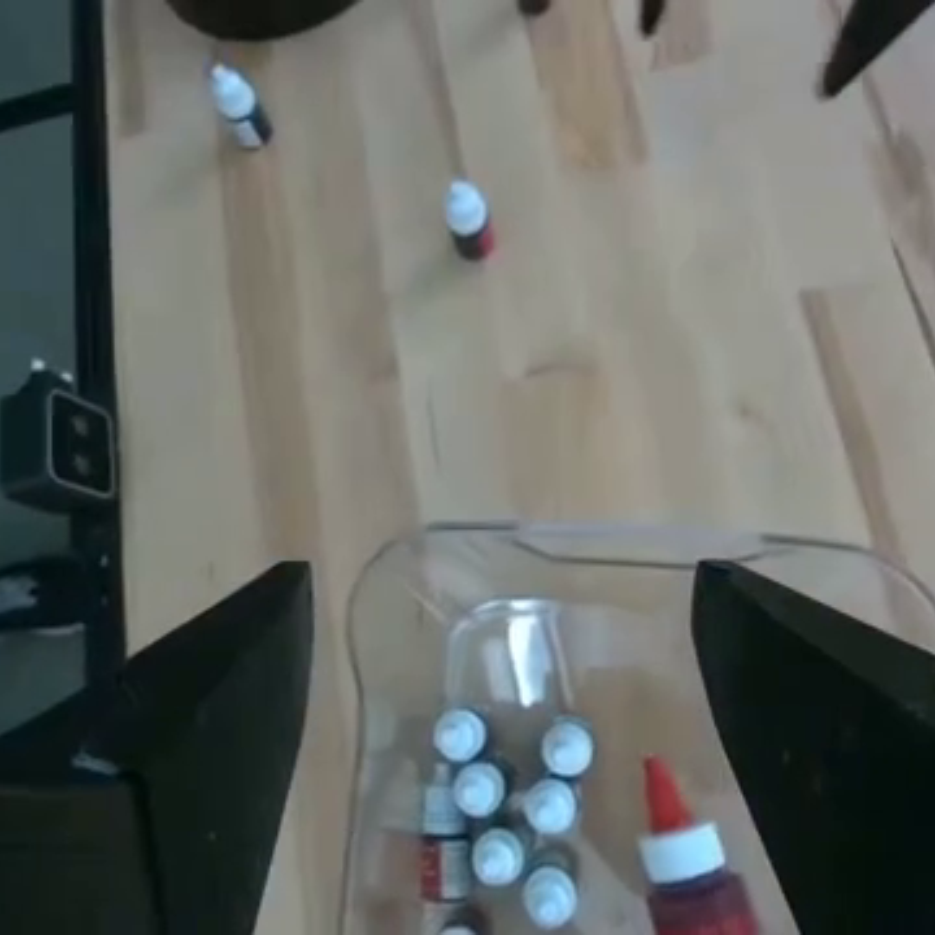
Operator: If you flipped this picture across its horizontal axis, on which side of the pointed red cap seen at [668, 814] would the white-capped bottle seen at [242, 112] be: right or left?
Robot: left
Operator: If you stood facing the lens, would the white-capped bottle seen at [242, 112] be on your right compared to the pointed red cap seen at [668, 814]?
Robot: yes
Operator: If the lens is focused on the white-capped bottle seen at [242, 112], should I tell the photographer to turn the focus nearer or farther to sharpen the red bottle seen at [697, 894]?
Robot: nearer
Operator: If fog creeps into the image from the bottom edge, which of the white-capped bottle seen at [242, 112] or the pointed red cap seen at [668, 814] is swallowed first?
Robot: the pointed red cap
Operator: Using screen coordinates where y increases downward, is the dy needed to move a cursor from the pointed red cap seen at [668, 814] to the white-capped bottle seen at [242, 112] negative or positive?
Robot: negative
Operator: Which statement about distance from the camera is false: the red bottle seen at [697, 894] is nearer or the white-capped bottle seen at [242, 112] is nearer?
Robot: the white-capped bottle is nearer
